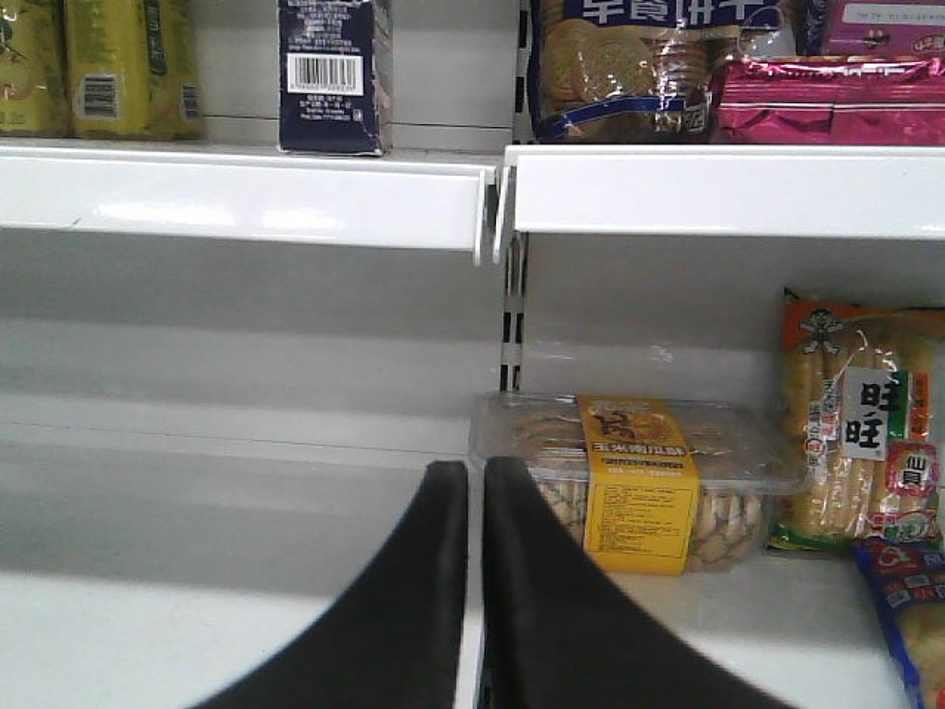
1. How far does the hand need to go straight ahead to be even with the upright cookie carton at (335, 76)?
Approximately 22.0 centimetres
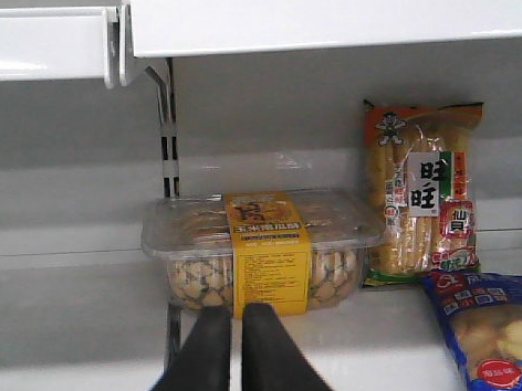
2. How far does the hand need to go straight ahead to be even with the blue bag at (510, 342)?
Approximately 26.7 centimetres
